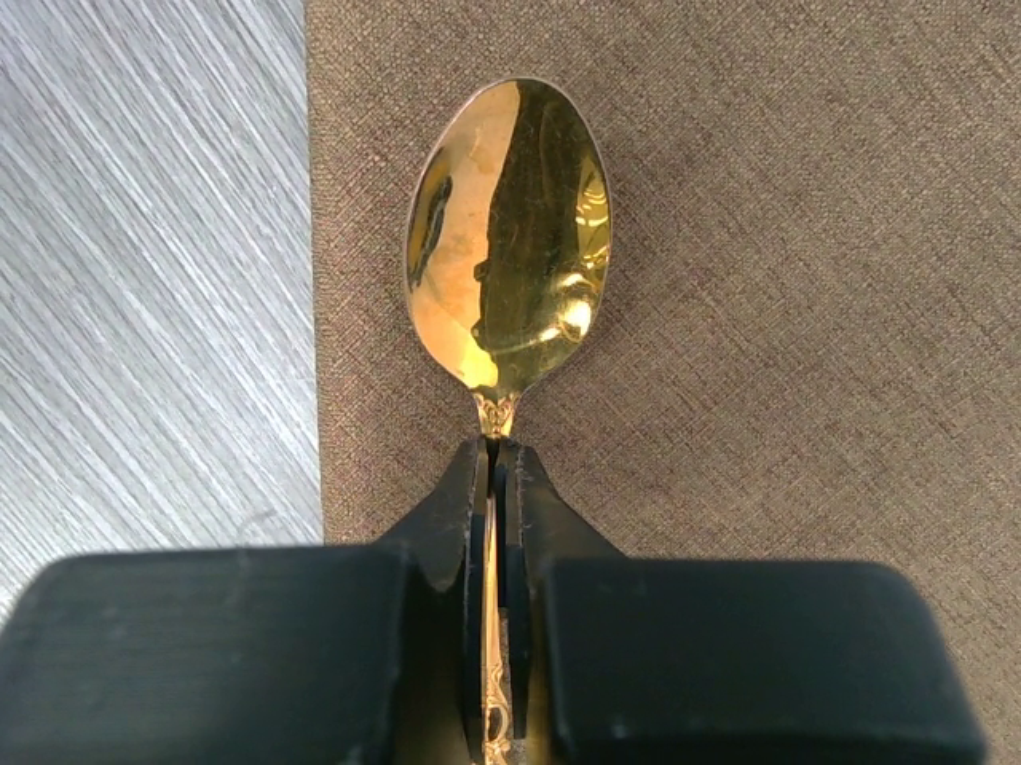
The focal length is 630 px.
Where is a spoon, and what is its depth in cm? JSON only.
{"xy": [508, 227], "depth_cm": 12.3}
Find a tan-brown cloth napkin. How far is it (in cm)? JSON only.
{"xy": [792, 386], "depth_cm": 15.8}
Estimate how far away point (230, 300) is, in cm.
15.7
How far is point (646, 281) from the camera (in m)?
0.152
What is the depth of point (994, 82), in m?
0.141
